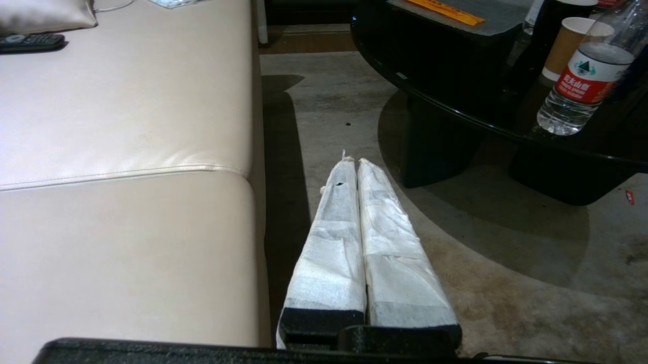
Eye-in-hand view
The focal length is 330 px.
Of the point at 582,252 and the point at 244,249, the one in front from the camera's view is the point at 244,249.
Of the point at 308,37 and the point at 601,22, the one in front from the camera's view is the point at 601,22.
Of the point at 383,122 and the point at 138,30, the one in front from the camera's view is the point at 138,30.
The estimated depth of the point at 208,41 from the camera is 26.9 in.
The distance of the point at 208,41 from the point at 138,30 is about 6.5 in.
